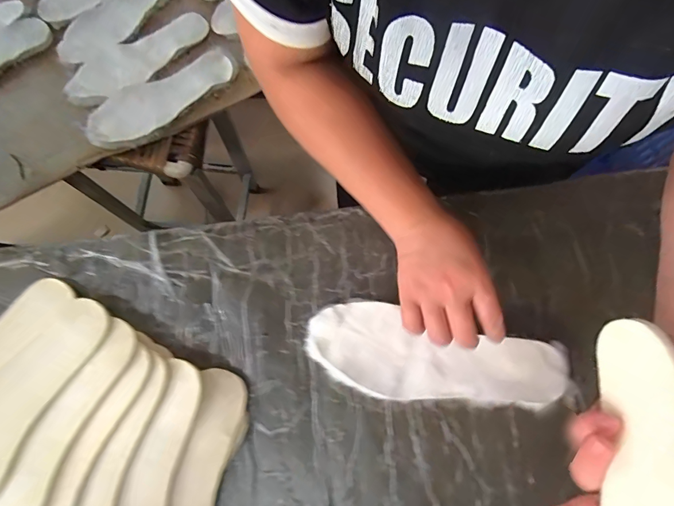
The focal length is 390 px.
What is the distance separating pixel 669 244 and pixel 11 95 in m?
0.95

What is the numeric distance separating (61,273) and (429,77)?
1.380ft

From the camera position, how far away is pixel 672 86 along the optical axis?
0.713 ft

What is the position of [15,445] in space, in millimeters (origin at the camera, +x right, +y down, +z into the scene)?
(-296, 177, 355)

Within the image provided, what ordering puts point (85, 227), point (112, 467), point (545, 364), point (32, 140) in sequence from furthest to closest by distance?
point (85, 227), point (32, 140), point (545, 364), point (112, 467)

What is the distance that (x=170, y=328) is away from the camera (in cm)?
41.3

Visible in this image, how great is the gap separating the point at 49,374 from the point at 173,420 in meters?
0.13

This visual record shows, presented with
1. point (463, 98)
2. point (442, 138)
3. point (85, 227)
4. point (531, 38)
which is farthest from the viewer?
point (85, 227)

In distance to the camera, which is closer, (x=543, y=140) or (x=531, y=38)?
(x=531, y=38)

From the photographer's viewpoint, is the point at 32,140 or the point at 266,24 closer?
the point at 266,24

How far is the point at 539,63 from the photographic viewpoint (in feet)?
0.75

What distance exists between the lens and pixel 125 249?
0.43 metres

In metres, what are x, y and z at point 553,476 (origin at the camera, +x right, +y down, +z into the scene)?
(0.223, 0.230, 0.398)

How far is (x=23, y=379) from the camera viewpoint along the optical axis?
1.229ft

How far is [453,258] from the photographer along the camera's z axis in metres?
0.34

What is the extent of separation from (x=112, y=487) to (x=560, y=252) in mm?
521

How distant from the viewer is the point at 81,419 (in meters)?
0.36

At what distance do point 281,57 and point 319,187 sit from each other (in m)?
0.98

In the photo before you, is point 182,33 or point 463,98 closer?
point 463,98

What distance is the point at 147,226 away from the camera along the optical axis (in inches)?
44.60

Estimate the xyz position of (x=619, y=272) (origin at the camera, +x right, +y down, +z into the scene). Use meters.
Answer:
(0.320, 0.022, 0.437)

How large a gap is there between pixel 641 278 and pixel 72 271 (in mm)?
633

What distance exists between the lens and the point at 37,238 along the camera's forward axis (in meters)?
1.03
